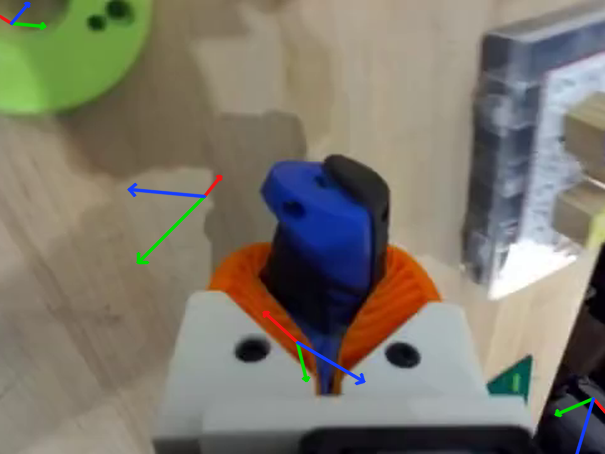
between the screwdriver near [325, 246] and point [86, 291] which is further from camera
point [86, 291]
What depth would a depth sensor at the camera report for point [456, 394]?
about 12.4 cm
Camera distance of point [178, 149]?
about 22.1 cm
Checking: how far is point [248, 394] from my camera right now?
about 12.6 cm
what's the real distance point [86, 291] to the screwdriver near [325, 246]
about 14.9 cm
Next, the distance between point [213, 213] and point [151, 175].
about 4.0 cm
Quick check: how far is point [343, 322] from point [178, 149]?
about 11.5 cm
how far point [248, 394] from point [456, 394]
about 5.6 cm
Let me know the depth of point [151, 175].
about 22.3 cm
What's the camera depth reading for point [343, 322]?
about 17.1 cm
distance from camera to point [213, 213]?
about 24.9 cm
